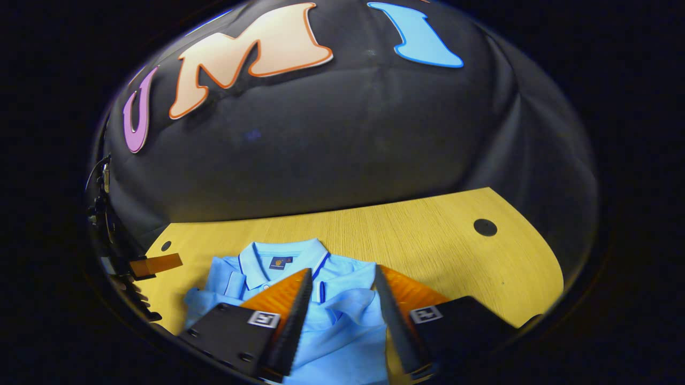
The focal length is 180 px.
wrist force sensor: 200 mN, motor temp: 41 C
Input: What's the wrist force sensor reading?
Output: The wrist force sensor reads 200 mN.
Input: Please tell me the depth of the table located at x=428, y=235 as seen from the camera. I need it in cm. Number only.
Output: 27.3
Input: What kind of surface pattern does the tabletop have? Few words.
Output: Light wood grain
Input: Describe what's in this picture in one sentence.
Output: A fisheye view of two gripper fingers over a light blue collared shirt on a yellowish wooden table, with a black fabric backdrop and large colorful letters behind it.
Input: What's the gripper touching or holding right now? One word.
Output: Shirt
